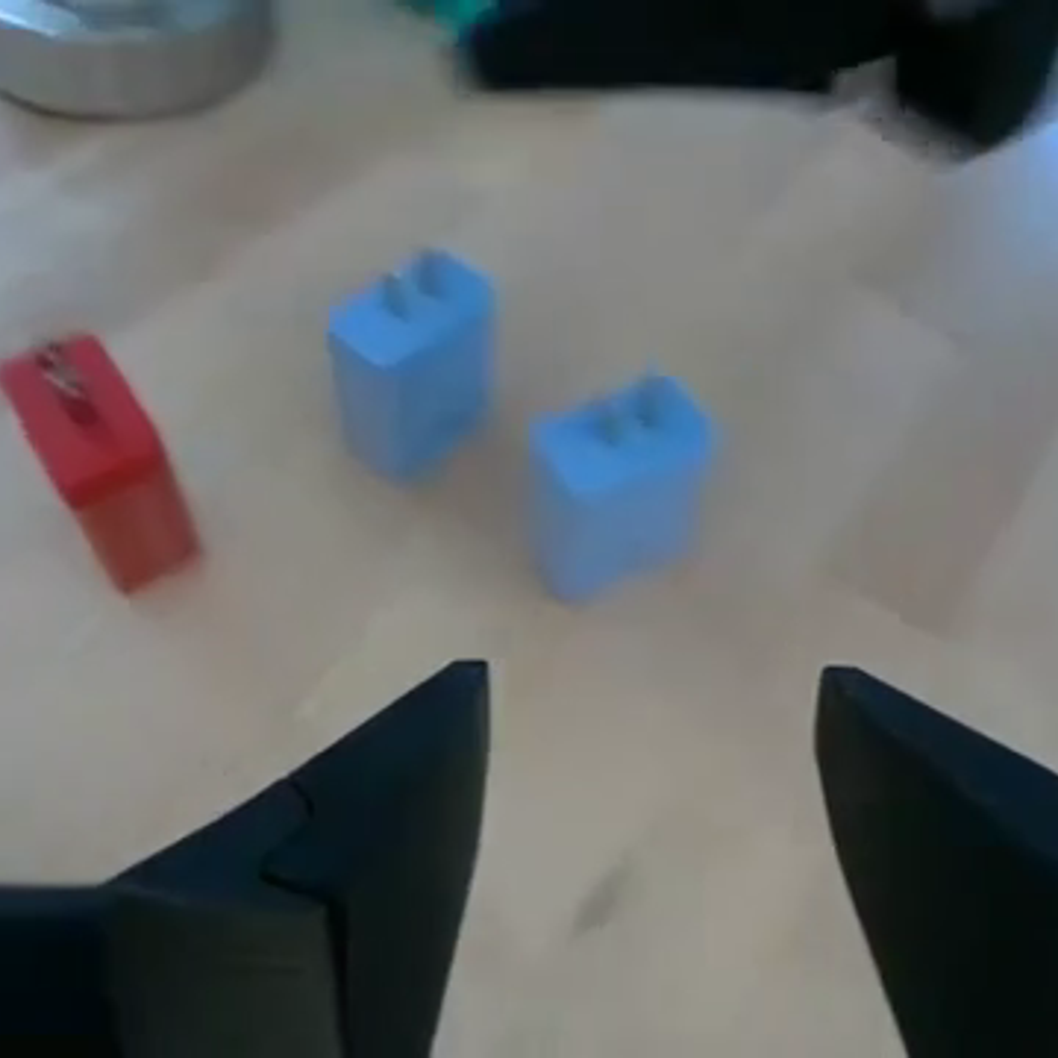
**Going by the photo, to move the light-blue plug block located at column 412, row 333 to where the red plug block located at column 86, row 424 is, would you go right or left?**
left

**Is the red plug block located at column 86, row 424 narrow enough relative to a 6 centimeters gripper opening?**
yes

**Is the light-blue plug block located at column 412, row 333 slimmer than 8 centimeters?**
yes

